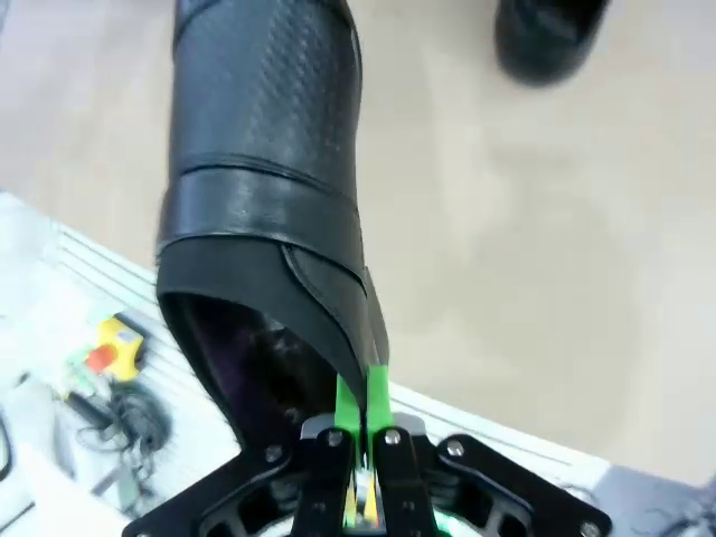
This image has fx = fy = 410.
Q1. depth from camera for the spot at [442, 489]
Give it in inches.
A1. 3.7 inches

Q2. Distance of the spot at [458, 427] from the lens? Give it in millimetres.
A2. 522 millimetres

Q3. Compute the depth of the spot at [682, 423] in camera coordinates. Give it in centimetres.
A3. 31.4 centimetres

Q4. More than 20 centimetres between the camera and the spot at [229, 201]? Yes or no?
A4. no

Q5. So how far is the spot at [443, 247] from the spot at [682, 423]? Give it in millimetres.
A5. 335 millimetres

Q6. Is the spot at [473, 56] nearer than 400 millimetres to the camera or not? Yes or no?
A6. yes

